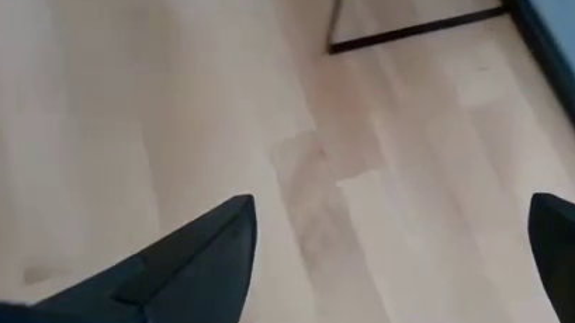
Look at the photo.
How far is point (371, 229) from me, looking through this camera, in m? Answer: 0.368 m from the camera.
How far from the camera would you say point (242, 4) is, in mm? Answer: It's roughly 442 mm from the lens.
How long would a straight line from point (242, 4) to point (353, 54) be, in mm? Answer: It's about 116 mm.
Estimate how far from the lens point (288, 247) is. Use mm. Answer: 360 mm, roughly.
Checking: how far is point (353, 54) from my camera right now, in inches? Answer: Its depth is about 16.9 in.
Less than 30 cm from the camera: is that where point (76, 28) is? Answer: No.
